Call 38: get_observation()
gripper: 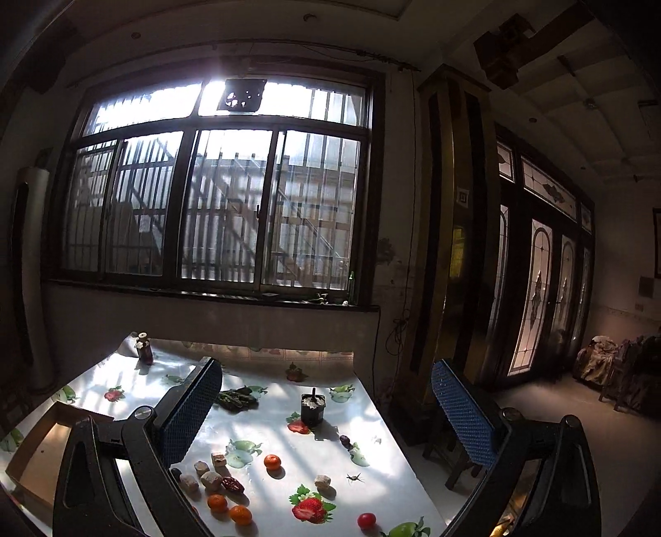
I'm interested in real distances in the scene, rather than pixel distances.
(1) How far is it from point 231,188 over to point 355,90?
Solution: approximately 119cm
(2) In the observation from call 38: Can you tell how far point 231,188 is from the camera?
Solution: approximately 148cm
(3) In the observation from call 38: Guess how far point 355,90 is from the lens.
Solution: approximately 149cm
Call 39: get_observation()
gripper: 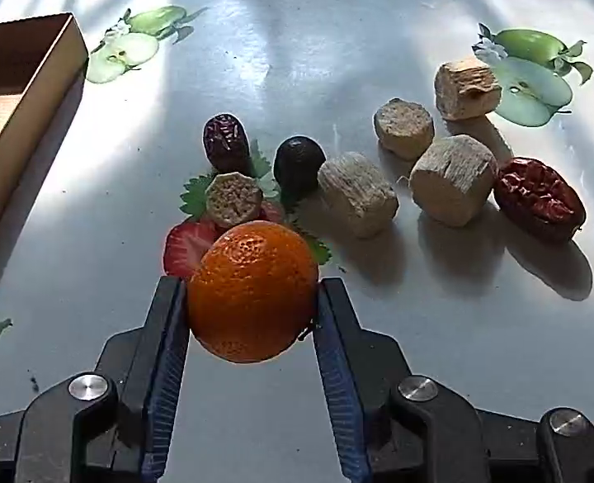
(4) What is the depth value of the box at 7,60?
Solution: approximately 33cm
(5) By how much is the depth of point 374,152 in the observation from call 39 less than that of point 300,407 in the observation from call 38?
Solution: 39cm
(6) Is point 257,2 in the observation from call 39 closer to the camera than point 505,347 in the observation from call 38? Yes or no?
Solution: yes
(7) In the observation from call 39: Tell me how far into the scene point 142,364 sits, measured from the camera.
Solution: approximately 9cm
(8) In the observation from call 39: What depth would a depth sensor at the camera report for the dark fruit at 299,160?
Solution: approximately 22cm
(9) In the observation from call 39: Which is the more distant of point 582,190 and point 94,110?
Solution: point 94,110
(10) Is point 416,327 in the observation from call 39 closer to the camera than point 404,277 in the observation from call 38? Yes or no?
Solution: yes
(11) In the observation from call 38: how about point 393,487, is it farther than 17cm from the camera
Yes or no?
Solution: yes
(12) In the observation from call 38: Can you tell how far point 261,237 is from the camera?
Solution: approximately 153cm
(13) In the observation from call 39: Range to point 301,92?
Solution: approximately 28cm
